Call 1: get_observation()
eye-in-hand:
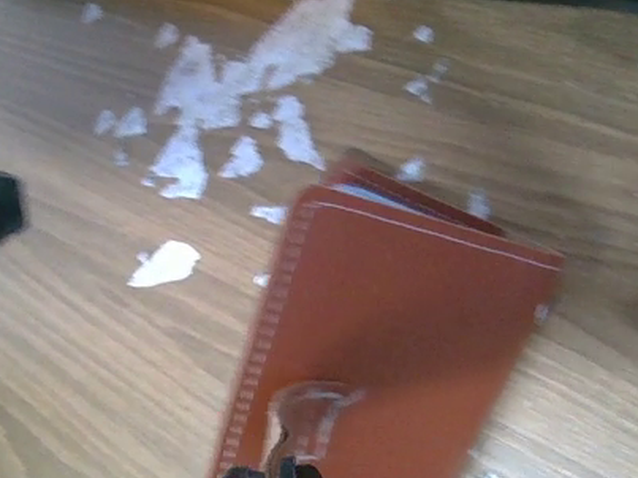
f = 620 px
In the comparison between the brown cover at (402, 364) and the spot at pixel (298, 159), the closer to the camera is the brown cover at (402, 364).
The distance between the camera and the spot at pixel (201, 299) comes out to 23.3 cm.
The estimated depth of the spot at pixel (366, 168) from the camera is 20.2 cm.
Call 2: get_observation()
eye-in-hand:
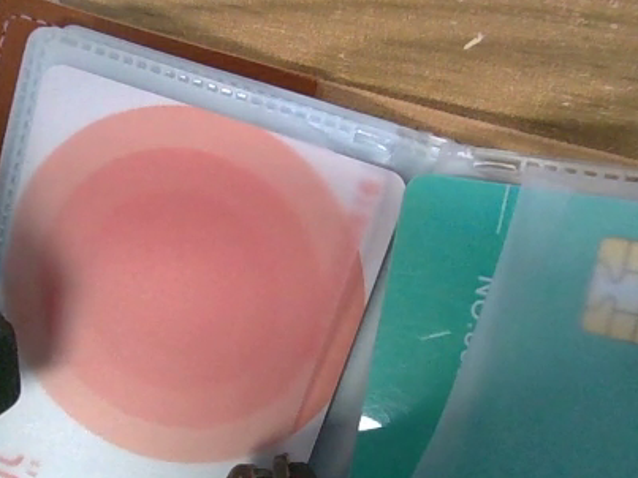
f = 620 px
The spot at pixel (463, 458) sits 7.6 cm from the camera.
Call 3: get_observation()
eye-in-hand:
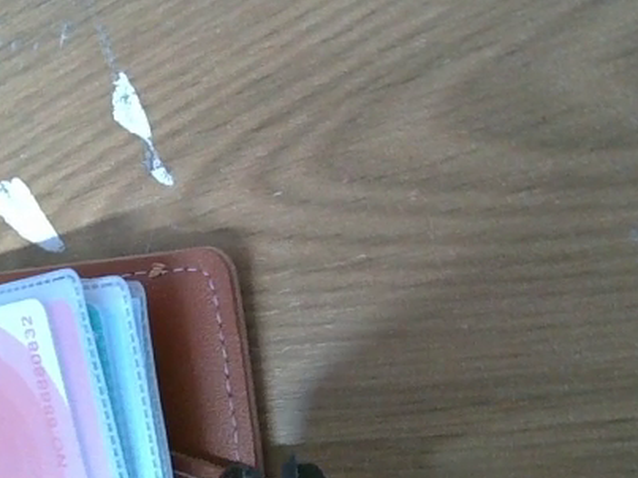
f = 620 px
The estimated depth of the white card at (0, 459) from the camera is 10.7 cm.
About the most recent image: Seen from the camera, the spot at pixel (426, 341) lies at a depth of 9.2 cm.
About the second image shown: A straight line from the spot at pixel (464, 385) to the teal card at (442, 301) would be 1.1 cm long.
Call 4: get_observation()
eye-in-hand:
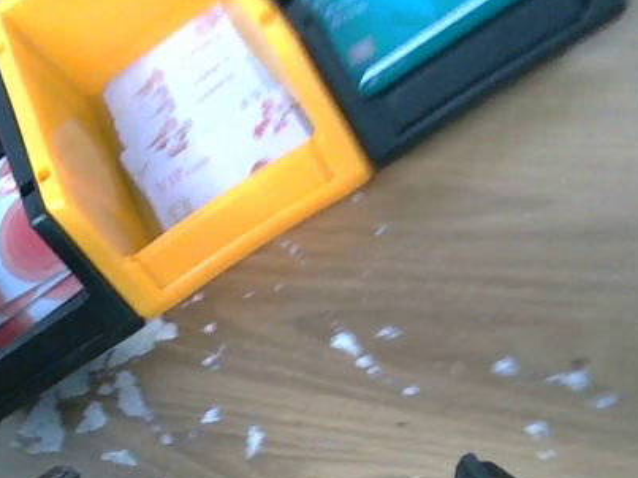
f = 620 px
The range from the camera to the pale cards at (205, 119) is 32.6 cm.
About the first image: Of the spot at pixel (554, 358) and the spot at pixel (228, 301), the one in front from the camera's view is the spot at pixel (554, 358).
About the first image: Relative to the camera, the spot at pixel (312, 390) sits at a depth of 13.7 cm.
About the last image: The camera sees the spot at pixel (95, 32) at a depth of 34.3 cm.
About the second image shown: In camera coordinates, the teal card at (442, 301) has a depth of 7.8 cm.
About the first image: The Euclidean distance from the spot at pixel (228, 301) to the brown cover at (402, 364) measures 9.7 cm.
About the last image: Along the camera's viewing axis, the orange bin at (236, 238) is 26.9 cm out.
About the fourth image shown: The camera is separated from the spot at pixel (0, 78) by 29.2 cm.
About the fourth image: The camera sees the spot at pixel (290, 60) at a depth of 24.8 cm.
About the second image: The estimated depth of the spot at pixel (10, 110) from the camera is 10.1 cm.
